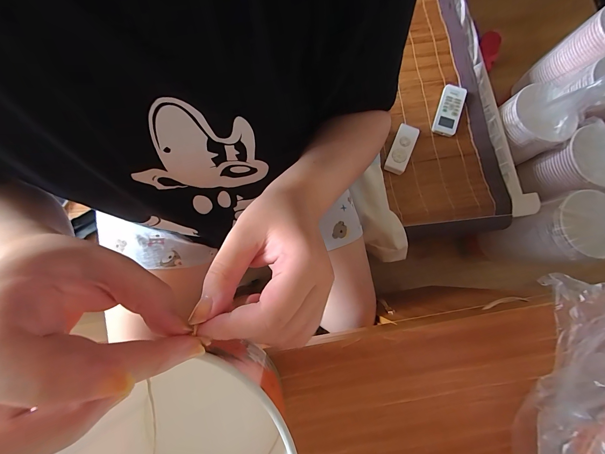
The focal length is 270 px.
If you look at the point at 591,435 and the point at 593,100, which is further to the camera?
the point at 593,100

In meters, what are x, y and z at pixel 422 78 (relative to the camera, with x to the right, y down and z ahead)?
(0.311, -0.383, 0.704)

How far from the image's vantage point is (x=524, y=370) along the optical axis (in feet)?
0.90

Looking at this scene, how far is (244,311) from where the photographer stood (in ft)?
0.49

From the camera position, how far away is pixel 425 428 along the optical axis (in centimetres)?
27.0

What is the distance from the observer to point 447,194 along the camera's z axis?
0.65m

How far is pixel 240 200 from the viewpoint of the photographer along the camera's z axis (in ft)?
1.23

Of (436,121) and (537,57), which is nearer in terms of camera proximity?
(436,121)

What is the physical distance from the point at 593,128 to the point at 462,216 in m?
0.40

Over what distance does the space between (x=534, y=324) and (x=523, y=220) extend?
545 mm

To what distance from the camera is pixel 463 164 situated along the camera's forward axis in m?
0.65

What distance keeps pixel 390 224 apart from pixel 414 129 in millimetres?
252

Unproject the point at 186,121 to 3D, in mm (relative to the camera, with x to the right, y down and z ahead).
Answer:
(-99, -90, 232)

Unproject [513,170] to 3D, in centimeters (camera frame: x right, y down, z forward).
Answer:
(52.1, -14.0, 67.2)

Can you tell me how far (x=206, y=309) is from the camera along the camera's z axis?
15.3 centimetres

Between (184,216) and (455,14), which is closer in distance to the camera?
(184,216)

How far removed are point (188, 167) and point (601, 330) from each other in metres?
0.43

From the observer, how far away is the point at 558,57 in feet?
2.52

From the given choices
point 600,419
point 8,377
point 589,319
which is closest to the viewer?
point 8,377

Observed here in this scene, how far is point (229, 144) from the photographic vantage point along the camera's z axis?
254 millimetres

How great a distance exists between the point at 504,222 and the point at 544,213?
0.11m

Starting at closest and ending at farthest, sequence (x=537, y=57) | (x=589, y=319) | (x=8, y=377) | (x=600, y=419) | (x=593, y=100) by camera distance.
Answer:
(x=8, y=377), (x=600, y=419), (x=589, y=319), (x=593, y=100), (x=537, y=57)

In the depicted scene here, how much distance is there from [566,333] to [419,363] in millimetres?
157
